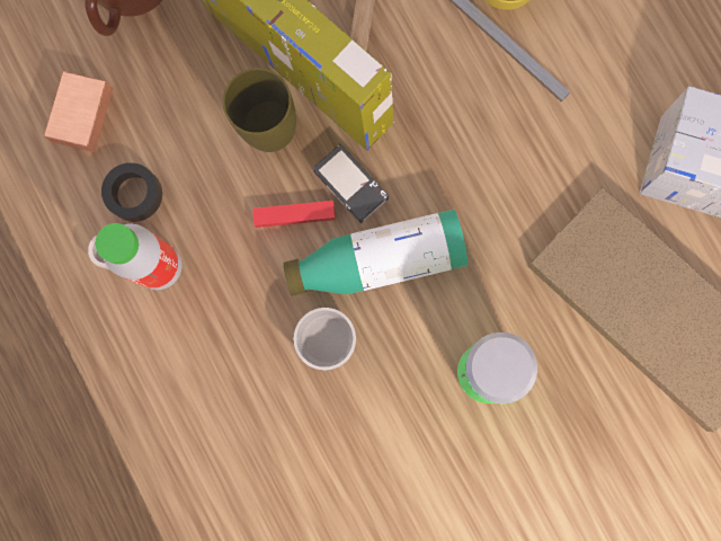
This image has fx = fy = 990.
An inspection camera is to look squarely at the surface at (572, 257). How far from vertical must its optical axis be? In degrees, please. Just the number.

0

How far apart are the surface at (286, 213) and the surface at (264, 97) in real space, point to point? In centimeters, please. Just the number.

10.8

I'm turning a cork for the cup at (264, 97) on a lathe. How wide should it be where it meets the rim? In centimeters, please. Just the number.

5.4

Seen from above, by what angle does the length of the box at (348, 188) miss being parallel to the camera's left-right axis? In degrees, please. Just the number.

48

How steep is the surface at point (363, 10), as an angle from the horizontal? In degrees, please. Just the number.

0

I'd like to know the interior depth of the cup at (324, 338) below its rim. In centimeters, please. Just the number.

3.2

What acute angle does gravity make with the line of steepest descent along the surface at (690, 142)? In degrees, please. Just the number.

90

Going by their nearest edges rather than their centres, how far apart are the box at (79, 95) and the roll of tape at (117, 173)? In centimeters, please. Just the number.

2.9

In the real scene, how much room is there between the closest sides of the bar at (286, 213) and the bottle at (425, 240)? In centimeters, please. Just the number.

2.2

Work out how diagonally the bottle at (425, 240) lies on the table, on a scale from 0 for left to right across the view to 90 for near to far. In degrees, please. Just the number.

13

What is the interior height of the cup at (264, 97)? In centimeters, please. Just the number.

7.4

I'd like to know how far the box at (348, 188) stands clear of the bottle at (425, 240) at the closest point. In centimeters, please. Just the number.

1.2

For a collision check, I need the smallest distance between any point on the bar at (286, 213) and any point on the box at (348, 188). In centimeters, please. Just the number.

0.5

